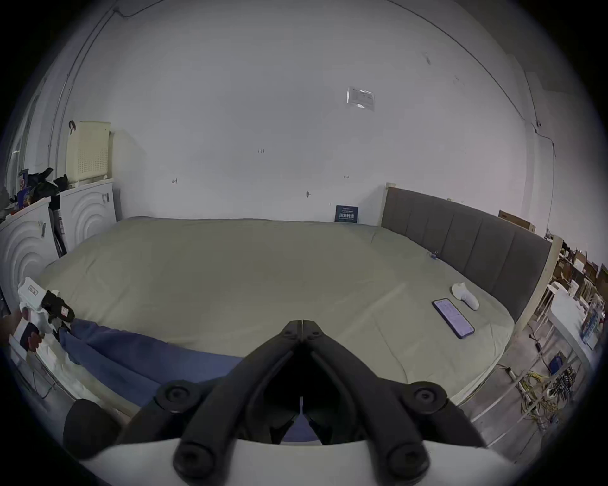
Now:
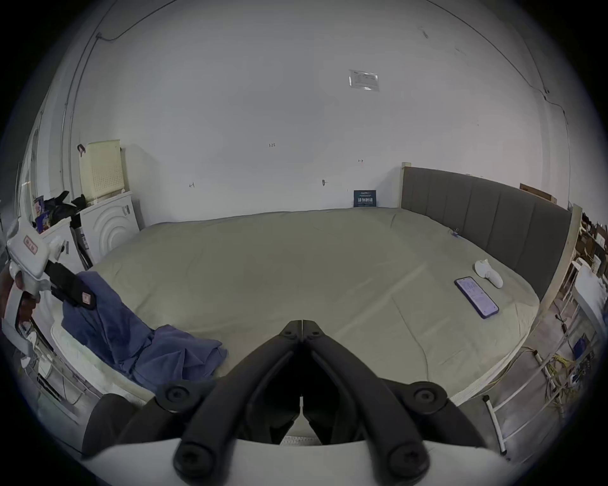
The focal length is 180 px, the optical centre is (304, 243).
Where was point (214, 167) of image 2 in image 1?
[200, 166]
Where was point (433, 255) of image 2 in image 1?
[412, 275]
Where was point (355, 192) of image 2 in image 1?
[338, 207]
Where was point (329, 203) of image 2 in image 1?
[310, 215]
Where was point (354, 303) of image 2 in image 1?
[335, 320]
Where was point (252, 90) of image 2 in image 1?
[250, 92]
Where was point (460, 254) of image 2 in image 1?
[437, 276]
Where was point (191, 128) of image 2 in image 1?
[183, 122]
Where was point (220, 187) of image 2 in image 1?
[204, 187]
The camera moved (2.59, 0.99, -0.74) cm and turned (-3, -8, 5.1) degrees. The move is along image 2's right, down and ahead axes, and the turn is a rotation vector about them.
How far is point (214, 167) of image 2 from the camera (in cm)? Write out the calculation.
In image 1: (200, 166)
Lens distortion: too large to triangulate
Depth by eye ≈ 110.7 cm
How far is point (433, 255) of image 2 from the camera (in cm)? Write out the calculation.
In image 1: (412, 275)
Lens distortion: too large to triangulate
Depth by eye ≈ 53.7 cm
